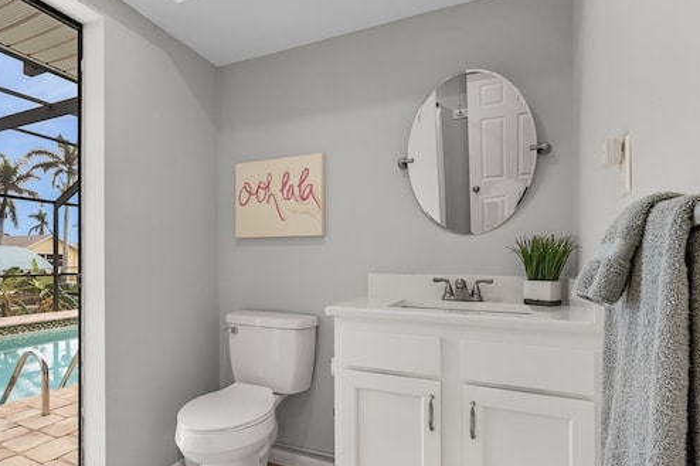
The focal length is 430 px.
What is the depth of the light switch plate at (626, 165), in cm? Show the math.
Endpoints: (625, 134), (625, 194)
Real span ~ 13.9 cm
Span in pixels = 194 - 134 = 60 px
Depth = focal length * real span / span in pixels = 430 * 13.9 / 60 = 99.6 cm
